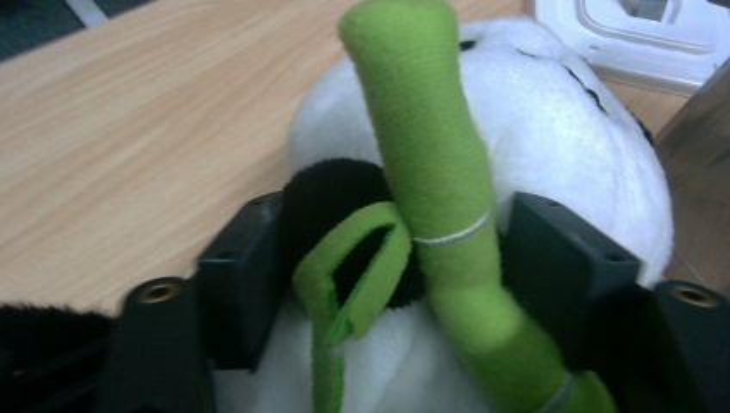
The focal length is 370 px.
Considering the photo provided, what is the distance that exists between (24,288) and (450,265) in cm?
20.4

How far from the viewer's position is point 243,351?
7.1 cm

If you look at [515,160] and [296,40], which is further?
[296,40]

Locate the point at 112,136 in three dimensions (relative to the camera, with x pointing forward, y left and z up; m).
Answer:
(0.216, 0.146, 0.040)

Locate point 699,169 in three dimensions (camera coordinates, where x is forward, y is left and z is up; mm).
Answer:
(153, -140, 15)

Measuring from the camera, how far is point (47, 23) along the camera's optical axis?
3.785ft

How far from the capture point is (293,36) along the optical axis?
0.263 metres

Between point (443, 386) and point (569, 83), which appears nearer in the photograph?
point (443, 386)

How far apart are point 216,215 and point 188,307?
14.1 centimetres

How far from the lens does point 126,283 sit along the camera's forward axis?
0.176 m

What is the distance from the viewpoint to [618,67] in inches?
9.79

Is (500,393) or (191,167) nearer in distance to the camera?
(500,393)

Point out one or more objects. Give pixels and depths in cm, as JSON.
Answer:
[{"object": "green bamboo stalk", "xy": [431, 136], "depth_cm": 6.6}]

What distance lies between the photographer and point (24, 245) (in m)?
0.183

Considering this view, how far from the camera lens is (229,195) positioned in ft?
0.658

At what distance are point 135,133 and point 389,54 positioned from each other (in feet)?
0.686

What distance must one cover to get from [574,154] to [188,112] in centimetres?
21.3

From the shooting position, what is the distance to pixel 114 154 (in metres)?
0.210
